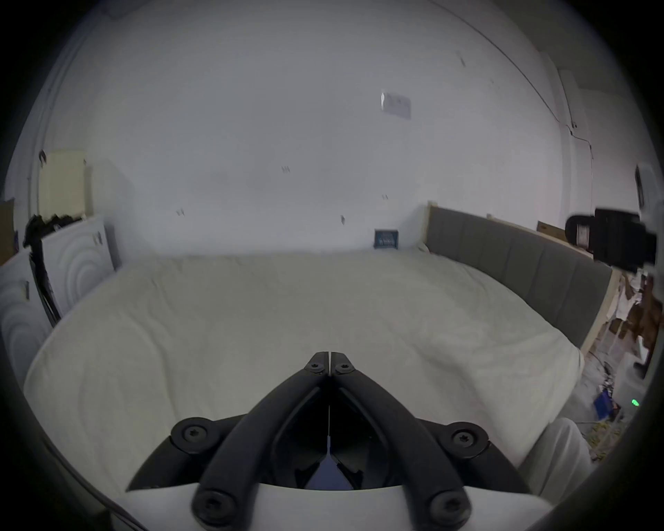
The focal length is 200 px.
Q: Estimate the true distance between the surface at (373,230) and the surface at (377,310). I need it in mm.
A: 758 mm
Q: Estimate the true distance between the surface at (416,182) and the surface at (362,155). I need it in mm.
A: 423 mm
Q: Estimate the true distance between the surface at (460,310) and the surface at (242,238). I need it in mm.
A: 1113 mm
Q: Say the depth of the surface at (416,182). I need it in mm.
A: 1183 mm
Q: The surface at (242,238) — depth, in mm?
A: 1055 mm
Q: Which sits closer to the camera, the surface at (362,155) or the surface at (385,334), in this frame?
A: The surface at (385,334)
